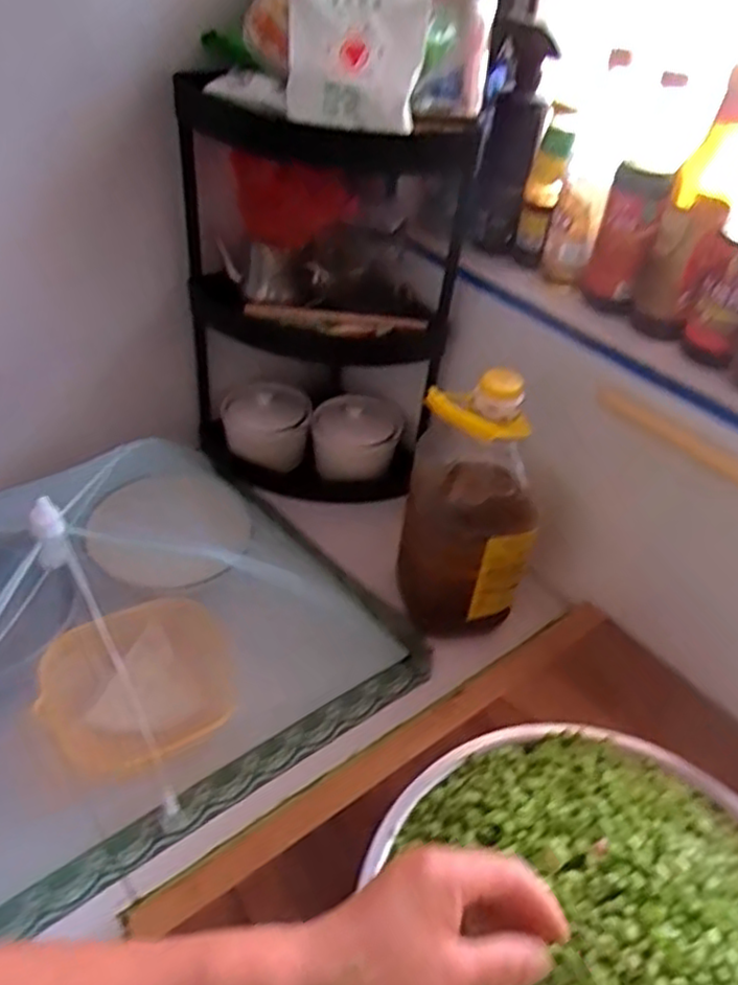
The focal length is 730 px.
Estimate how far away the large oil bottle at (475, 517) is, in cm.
79.6
